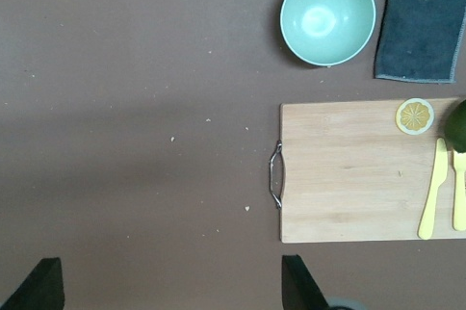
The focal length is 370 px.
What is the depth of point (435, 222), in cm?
61.3
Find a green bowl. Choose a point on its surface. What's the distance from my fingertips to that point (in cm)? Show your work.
Where the fingertips would meet: at (173, 262), depth ≈ 16.4 cm
Green bowl: at (328, 7), depth ≈ 55.3 cm
Ahead = object depth - fingertip depth = 55.3 - 16.4 = 38.9 cm
Right of the fingertips ≈ 20.6 cm
Down from the fingertips ≈ -23.8 cm
Straight-line distance = √(ahead² + right² + down²) = √(38.9² + 20.6² + (-23.8)²) = 50.0 cm
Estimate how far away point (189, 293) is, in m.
0.664
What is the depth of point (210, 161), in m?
0.618
